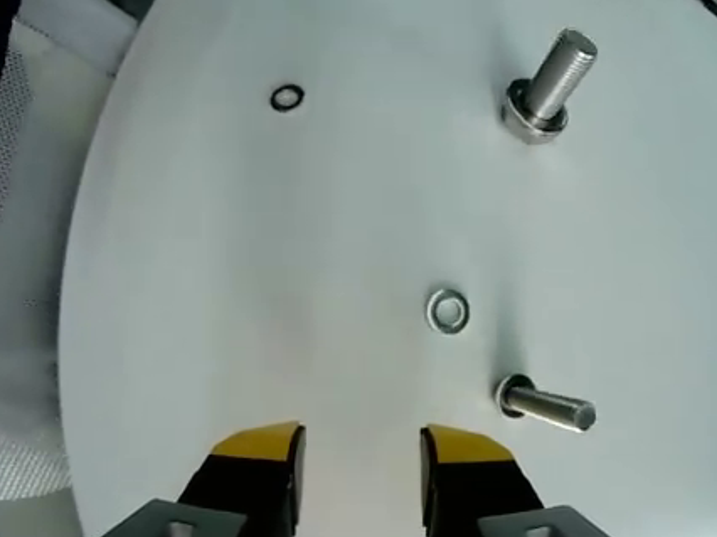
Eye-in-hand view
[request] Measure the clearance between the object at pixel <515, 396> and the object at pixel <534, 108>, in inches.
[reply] 4.3 inches
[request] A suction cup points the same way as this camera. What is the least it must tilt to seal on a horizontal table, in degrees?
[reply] 12°
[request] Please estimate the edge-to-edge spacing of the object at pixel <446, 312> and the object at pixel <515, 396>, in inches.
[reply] 1.2 inches
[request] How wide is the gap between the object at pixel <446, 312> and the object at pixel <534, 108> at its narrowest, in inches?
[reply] 3.3 inches
